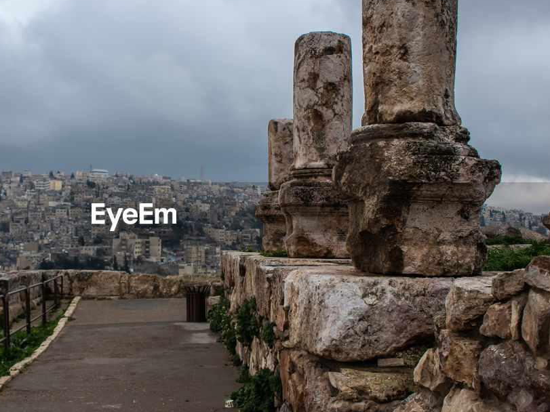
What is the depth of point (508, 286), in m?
2.275
